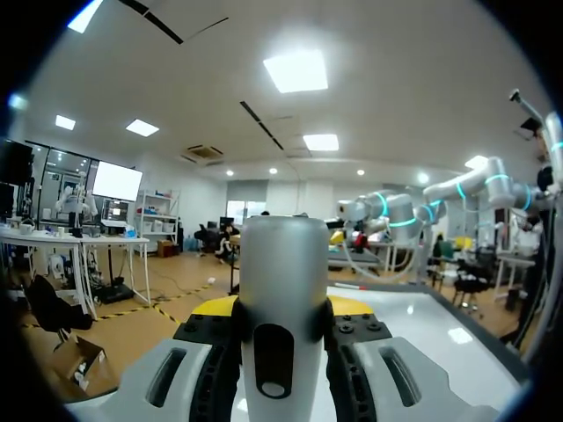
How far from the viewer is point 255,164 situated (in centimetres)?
461.5

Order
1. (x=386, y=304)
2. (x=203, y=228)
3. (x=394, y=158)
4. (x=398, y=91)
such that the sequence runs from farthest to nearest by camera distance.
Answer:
(x=203, y=228) → (x=394, y=158) → (x=398, y=91) → (x=386, y=304)

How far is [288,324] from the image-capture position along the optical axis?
0.078 meters

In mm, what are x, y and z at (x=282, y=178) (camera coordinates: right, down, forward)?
(-93, -1157, 5374)

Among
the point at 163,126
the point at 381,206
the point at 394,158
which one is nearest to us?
the point at 381,206

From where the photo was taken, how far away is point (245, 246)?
0.090 metres

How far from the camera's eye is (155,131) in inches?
105.06

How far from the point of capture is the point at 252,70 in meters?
1.589

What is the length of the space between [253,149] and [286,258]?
13.504 ft

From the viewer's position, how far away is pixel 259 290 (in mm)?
83

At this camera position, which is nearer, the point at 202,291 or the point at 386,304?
the point at 386,304

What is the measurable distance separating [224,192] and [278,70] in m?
5.073

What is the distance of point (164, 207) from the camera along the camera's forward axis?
4206 mm

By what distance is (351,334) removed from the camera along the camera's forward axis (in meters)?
0.062

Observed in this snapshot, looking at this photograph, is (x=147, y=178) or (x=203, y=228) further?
(x=203, y=228)

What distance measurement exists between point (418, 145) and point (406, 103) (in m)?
1.276

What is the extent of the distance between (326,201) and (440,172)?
3.224 metres

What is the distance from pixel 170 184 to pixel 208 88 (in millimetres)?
3337

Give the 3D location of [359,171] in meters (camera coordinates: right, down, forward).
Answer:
(1.825, -1.138, 4.297)

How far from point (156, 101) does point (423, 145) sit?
4.543 meters

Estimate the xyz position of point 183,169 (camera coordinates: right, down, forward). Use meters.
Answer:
(-2.939, -1.387, 4.644)

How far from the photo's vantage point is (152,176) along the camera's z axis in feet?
12.435

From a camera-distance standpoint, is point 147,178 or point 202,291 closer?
point 202,291
